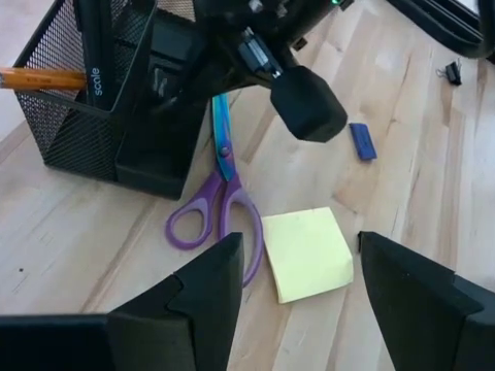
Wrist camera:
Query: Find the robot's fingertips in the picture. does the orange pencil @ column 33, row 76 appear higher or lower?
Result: higher
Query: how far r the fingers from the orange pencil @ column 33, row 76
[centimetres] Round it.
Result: 18
